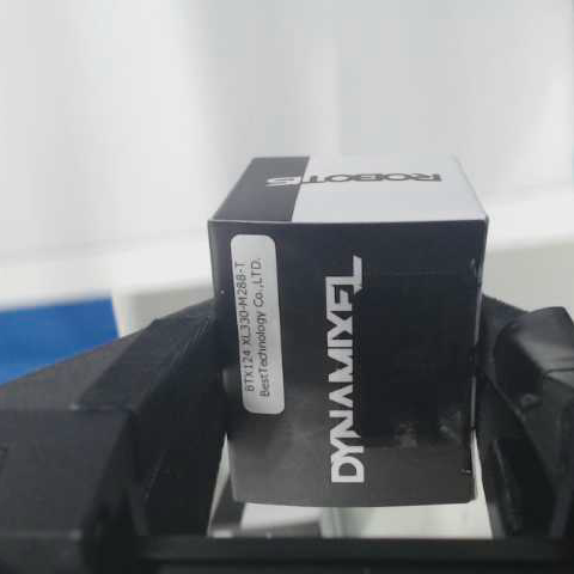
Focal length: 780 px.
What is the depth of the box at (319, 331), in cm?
13.3
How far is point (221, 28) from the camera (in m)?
0.241
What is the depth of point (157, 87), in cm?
24.8
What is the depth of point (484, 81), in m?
0.240
